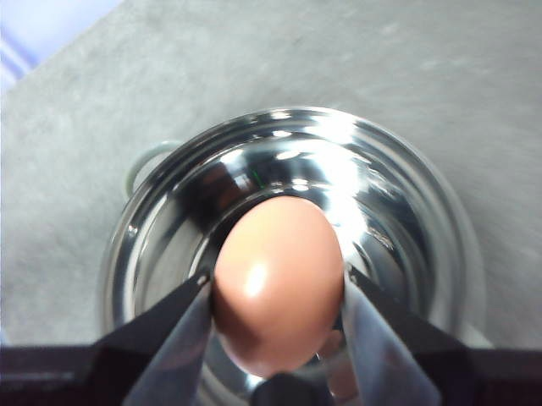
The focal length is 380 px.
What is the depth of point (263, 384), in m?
0.147
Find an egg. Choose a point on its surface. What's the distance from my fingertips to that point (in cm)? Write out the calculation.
Where the fingertips would meet: pixel (277, 275), depth ≈ 13.4 cm
Egg: pixel (277, 281), depth ≈ 10.7 cm
Ahead = object depth - fingertip depth = 10.7 - 13.4 = -2.7 cm
Right of the fingertips ≈ 0.0 cm
Down from the fingertips ≈ -0.3 cm
Distance = √(ahead² + right² + down²) = √((-2.7)² + 0.0² + (-0.3)²) = 2.7 cm
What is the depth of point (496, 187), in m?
0.370
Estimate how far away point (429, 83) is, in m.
0.442
